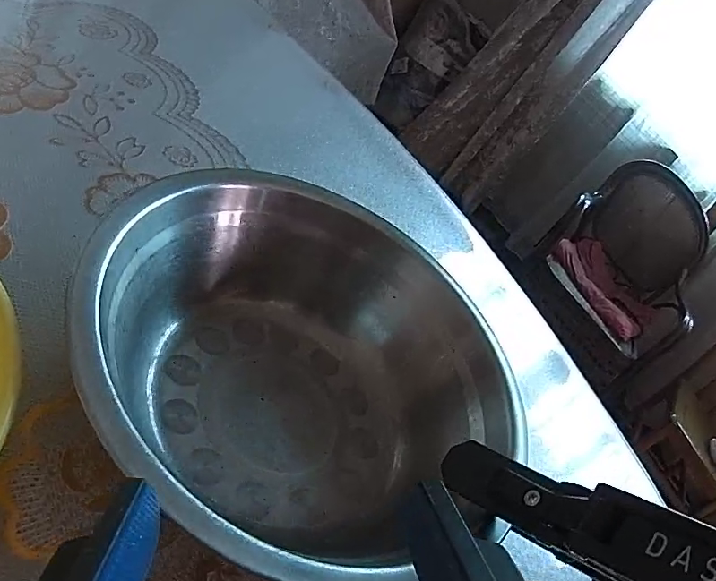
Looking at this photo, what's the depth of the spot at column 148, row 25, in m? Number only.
0.409
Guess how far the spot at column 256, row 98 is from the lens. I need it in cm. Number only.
40.4
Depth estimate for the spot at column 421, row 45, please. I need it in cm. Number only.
223.4
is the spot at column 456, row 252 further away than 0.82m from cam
no
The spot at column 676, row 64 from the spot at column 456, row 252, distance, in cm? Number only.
198.7
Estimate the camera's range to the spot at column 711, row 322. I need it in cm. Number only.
171.6
